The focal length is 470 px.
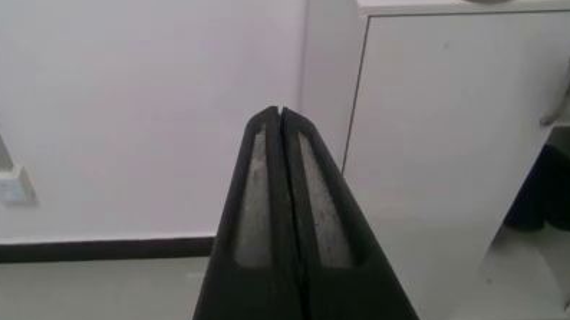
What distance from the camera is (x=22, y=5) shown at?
61.0 centimetres

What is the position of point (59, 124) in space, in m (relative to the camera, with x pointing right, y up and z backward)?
(-0.378, 0.060, -0.748)

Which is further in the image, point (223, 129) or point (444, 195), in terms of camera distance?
point (223, 129)

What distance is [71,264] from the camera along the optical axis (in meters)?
0.971

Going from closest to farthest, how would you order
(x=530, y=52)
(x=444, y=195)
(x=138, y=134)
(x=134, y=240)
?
(x=530, y=52), (x=444, y=195), (x=138, y=134), (x=134, y=240)

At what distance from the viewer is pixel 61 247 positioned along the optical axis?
941mm

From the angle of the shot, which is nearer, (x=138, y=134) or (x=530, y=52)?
(x=530, y=52)

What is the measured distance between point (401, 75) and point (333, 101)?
0.328ft

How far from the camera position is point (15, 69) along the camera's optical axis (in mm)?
671

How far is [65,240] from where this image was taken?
37.08 inches

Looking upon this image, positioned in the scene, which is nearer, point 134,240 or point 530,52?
point 530,52

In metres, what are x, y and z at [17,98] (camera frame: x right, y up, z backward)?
(-0.427, 0.098, -0.703)

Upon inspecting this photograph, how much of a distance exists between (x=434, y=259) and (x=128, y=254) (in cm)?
62.2

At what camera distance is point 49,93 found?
27.86 inches

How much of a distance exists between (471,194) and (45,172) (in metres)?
0.697

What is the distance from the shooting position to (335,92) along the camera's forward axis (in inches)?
20.66

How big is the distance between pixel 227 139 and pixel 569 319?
2.235 feet

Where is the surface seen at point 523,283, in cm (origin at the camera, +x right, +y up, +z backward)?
(43.5, -22.7, -91.1)

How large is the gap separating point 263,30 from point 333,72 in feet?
0.678

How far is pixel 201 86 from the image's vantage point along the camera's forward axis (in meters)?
0.739

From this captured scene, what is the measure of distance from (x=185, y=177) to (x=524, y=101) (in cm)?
57.2

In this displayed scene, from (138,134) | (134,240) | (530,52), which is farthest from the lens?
(134,240)

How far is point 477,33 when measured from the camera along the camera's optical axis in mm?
438
